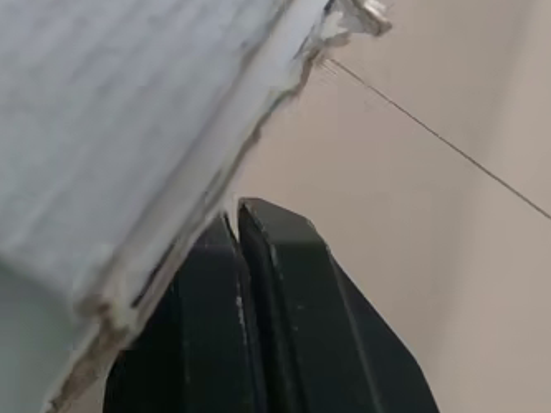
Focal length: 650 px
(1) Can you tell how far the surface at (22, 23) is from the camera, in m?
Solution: 0.057m
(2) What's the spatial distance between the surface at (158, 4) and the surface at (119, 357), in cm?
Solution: 3.5cm
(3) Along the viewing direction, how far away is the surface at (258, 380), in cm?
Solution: 6.5cm
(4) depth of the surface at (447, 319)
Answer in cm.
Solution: 14.2cm
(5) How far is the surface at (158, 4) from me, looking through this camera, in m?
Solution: 0.062m
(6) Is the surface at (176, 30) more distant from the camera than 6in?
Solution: No
